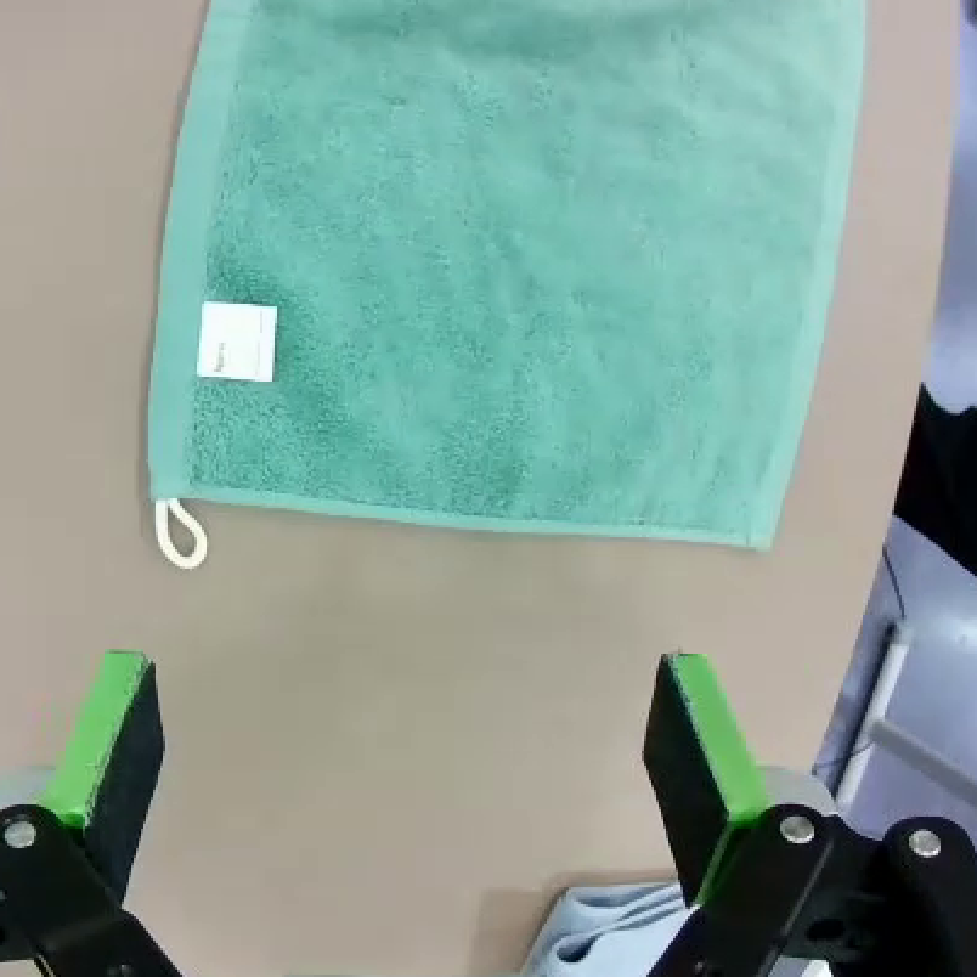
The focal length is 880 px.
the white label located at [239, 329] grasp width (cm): 3.0
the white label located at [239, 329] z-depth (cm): 36.1
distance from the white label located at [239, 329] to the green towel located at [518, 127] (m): 0.154
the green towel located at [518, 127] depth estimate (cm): 37.6
